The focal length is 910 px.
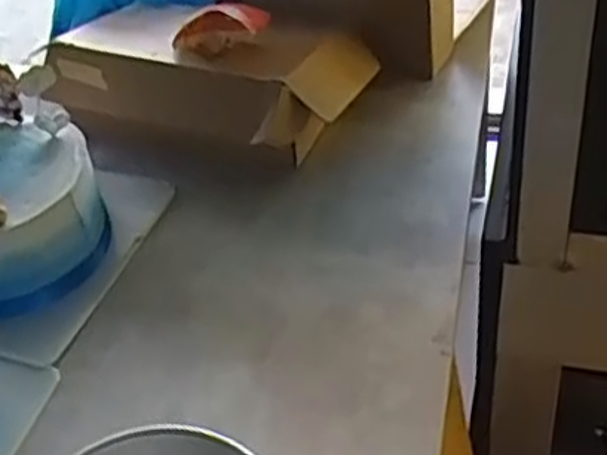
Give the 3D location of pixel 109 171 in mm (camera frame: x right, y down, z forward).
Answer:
(-218, -63, 1004)

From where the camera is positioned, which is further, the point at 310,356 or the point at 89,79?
the point at 89,79

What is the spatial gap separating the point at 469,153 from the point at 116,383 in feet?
1.483

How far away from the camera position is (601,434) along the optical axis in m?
1.363

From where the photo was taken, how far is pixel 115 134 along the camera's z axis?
0.995m

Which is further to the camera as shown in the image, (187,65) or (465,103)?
(465,103)

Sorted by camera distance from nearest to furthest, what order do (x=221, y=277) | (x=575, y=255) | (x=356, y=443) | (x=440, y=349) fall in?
1. (x=356, y=443)
2. (x=440, y=349)
3. (x=221, y=277)
4. (x=575, y=255)

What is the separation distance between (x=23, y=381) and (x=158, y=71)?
1.179 feet

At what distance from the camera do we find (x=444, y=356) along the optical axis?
795 millimetres

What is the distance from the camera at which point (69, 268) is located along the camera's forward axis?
2.948 feet

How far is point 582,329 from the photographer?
1069mm

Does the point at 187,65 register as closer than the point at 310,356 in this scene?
No

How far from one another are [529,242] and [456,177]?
11.2cm

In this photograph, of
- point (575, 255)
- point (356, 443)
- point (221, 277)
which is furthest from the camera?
point (575, 255)

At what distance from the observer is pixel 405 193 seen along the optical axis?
95.2cm

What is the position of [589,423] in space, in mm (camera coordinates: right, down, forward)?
(429, 294, 1414)

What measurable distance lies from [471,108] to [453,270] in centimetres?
28.1

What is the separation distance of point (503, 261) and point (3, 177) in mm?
538

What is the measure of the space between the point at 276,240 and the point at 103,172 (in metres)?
0.227

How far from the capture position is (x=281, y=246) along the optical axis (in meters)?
0.924

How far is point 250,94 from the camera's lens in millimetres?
931

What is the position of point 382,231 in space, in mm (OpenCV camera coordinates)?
(80, 4, 930)

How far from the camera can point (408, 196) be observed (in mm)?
946
